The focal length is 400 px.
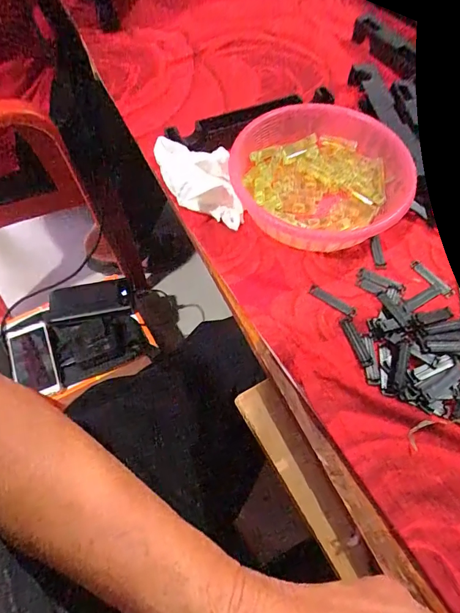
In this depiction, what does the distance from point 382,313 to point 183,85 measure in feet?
1.273

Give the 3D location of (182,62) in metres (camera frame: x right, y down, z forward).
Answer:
(-0.063, -0.327, 0.536)

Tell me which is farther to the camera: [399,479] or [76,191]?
[76,191]

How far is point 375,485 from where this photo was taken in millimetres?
291

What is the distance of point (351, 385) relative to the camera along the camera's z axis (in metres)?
0.327

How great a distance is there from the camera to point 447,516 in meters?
0.282

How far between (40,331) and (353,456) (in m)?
0.619

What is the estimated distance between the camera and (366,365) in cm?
33.4

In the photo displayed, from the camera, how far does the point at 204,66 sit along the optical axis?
1.682 ft

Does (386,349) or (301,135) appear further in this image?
(301,135)

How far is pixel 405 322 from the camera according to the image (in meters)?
0.348

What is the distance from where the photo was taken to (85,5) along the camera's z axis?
1.956ft

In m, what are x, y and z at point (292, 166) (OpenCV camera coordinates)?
(0.065, -0.147, 0.421)

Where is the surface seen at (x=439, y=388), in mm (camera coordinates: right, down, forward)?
(167, 66, 320)

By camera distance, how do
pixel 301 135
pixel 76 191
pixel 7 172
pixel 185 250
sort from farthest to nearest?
pixel 185 250 > pixel 76 191 > pixel 7 172 > pixel 301 135

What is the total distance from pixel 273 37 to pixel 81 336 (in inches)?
21.87

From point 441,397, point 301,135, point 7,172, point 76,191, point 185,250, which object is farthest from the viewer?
point 185,250

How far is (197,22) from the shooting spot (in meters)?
0.609

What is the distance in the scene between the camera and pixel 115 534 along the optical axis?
7.16 inches

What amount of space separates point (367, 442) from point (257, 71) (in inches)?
19.19

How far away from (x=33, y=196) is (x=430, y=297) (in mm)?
592

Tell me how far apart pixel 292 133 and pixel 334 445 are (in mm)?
313

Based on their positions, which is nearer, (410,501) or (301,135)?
(410,501)
